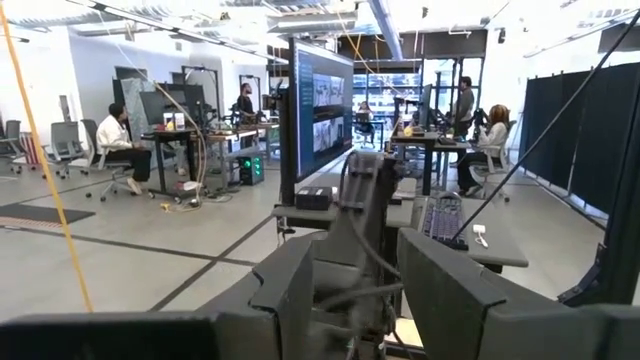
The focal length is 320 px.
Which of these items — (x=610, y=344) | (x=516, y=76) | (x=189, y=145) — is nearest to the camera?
(x=610, y=344)

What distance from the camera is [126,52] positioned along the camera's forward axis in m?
5.05

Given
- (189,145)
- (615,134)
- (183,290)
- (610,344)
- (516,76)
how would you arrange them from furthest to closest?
(516,76) > (189,145) > (615,134) > (183,290) > (610,344)

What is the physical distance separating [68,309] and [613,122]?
502.3 centimetres

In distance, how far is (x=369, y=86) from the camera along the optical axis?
505.0 centimetres

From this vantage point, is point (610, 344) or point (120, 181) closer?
point (610, 344)

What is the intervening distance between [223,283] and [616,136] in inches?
157.81

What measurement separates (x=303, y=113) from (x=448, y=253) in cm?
93.4

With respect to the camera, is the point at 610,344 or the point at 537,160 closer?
the point at 610,344

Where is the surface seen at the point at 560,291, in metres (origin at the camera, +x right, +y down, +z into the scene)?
(1.694, 0.772, 2.282)

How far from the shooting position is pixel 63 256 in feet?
9.13

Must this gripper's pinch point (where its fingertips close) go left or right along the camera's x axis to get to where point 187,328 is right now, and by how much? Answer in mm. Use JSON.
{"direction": "left", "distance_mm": 25}

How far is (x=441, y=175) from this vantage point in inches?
149.04

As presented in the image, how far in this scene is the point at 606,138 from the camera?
11.078ft

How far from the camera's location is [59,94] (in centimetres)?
502.2

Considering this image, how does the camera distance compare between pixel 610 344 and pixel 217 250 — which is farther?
pixel 217 250

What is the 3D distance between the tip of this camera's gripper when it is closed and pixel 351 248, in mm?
262

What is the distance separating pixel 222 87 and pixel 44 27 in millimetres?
2615

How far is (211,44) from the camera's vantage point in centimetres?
527.1

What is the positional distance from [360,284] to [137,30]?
6.02 meters

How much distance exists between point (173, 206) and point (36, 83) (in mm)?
3273

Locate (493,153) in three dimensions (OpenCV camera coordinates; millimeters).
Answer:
(1895, -329, 3572)

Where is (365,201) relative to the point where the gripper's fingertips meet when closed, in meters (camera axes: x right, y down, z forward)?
(0.045, 0.004, 0.305)

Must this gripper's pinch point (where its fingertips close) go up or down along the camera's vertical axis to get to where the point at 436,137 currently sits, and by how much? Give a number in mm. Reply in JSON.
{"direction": "up", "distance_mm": 464}

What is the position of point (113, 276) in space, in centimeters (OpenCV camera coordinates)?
(-162.0, 72.3, 248.6)

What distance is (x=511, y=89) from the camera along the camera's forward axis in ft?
16.36

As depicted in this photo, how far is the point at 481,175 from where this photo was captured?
3655 millimetres
